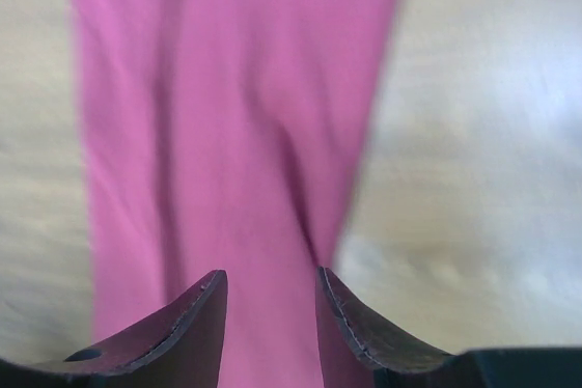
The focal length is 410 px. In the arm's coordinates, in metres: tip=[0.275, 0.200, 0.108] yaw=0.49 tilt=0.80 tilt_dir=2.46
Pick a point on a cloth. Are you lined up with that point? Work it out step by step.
Cloth: pixel (227, 87)
Going straight down, the gripper lands at: (327, 240)
Gap right in the picture ≈ -0.057 m
Gap up in the picture ≈ 0.082 m
Picture right, in the arm's axes = (cos(yaw), sin(yaw)) = (cos(0.49), sin(0.49)) = (0.882, 0.471)
Picture up, in the arm's axes = (-sin(yaw), cos(yaw)) = (-0.471, 0.882)
Move = gap right * picture right + gap up * picture up = -0.057 * (0.882, 0.471) + 0.082 * (-0.471, 0.882) = (-0.089, 0.045) m
Goal = tip + move = (0.275, 0.200) + (-0.089, 0.045) = (0.186, 0.245) m
Length of the move = sqrt((-0.089)^2 + 0.045^2) = 0.100 m
Lined up (within 0.02 m)? 0.100 >= 0.02, so no
